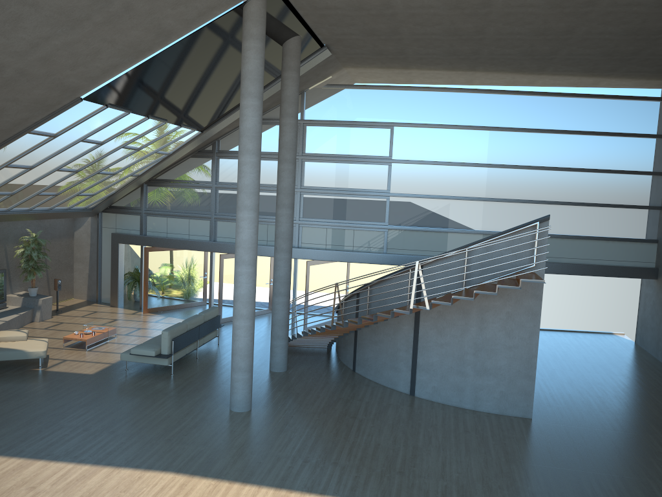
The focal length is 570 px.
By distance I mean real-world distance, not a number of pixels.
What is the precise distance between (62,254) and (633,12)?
53.7 ft

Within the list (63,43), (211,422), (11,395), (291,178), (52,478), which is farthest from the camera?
(291,178)

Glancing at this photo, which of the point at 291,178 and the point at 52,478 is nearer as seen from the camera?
the point at 52,478

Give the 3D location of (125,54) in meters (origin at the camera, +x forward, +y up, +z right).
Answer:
(9.17, 3.11, -3.29)

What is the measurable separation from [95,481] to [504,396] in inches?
268

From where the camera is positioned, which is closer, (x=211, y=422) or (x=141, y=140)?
(x=211, y=422)

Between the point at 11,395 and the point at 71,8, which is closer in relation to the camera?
the point at 71,8

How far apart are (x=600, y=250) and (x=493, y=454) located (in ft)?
28.6

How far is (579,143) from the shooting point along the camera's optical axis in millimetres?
15143

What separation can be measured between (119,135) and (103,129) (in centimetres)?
65

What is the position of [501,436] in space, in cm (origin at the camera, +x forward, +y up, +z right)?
(940, -308, 280)

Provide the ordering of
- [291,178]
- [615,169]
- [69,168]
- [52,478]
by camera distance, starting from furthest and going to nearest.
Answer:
[615,169]
[69,168]
[291,178]
[52,478]

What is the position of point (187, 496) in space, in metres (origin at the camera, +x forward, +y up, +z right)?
(7.11, -3.07, -1.78)

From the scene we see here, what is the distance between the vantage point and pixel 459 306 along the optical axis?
10475 millimetres

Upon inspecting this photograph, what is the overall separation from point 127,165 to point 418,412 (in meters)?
9.58

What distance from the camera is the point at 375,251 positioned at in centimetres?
1564

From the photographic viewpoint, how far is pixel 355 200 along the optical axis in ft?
51.2

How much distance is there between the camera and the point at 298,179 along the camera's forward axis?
1575 centimetres

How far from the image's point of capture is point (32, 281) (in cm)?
1668

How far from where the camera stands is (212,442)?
341 inches

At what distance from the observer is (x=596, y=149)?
15.1 meters

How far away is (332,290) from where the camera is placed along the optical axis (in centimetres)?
1664

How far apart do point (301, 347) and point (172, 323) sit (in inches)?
163
